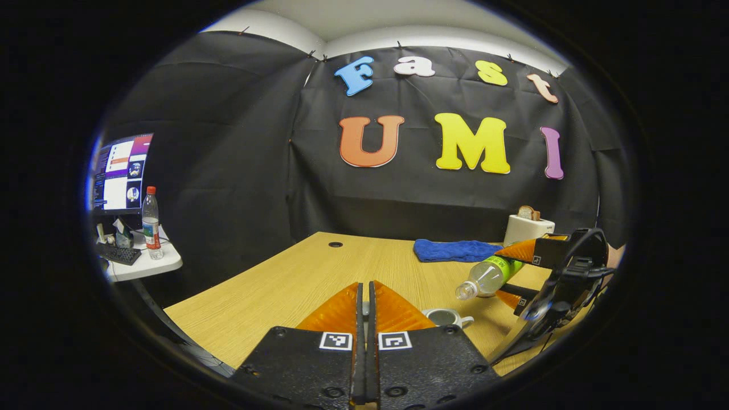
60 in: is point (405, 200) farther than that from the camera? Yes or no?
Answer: No
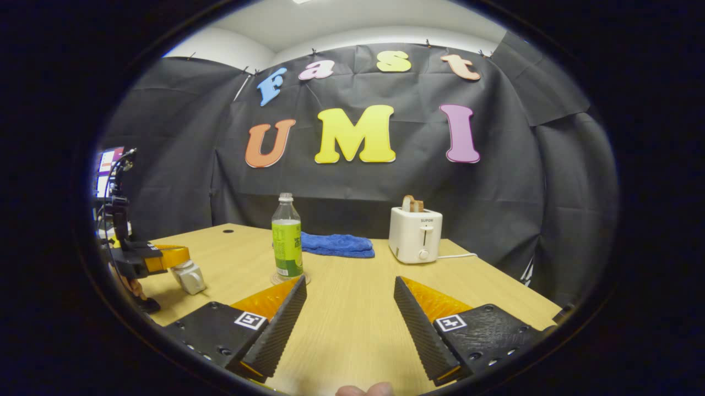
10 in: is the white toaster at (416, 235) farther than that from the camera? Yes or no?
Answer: Yes
